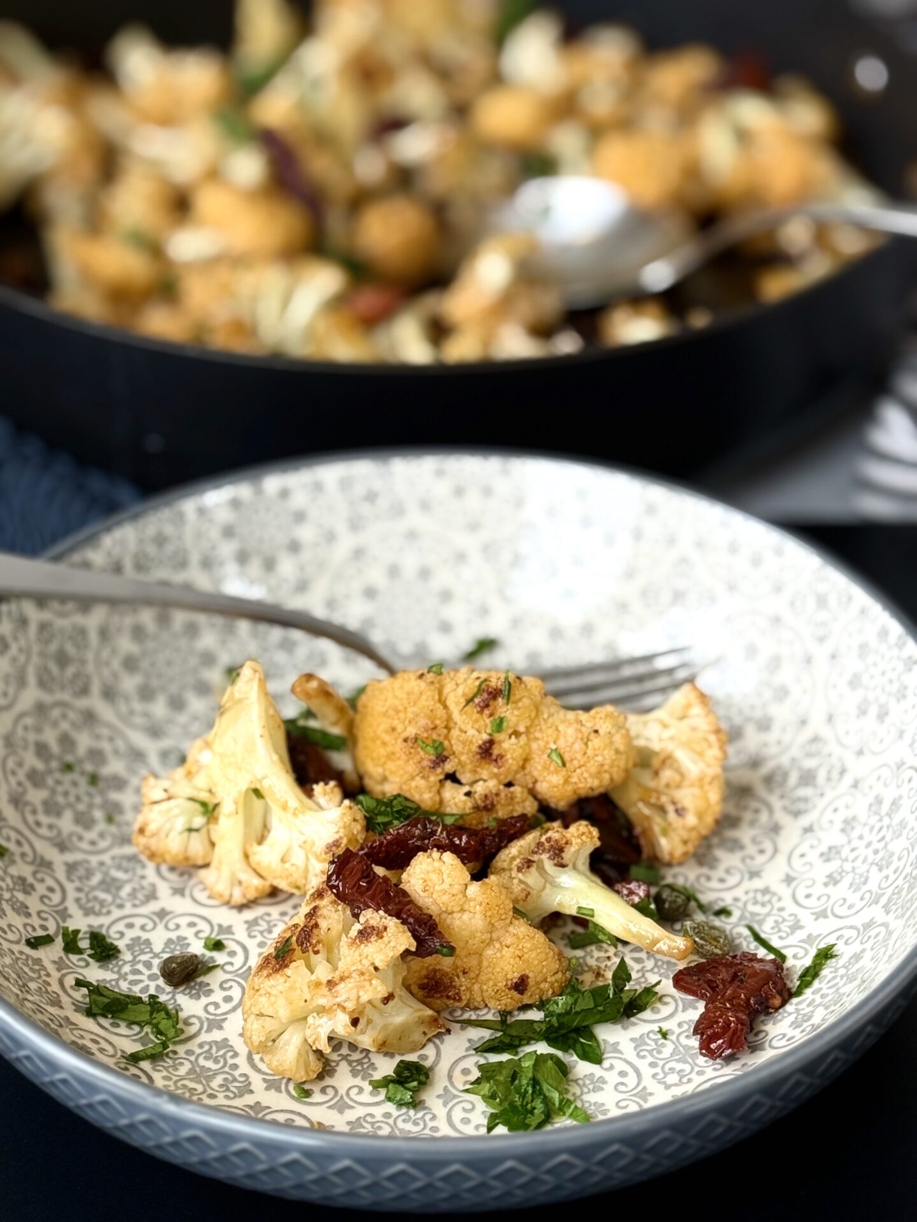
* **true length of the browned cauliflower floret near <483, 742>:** 6 cm
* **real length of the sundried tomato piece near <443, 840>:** 3 cm
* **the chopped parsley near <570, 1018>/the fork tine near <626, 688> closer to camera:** the chopped parsley
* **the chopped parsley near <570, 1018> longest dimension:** 4 cm
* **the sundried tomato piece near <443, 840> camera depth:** 43 cm
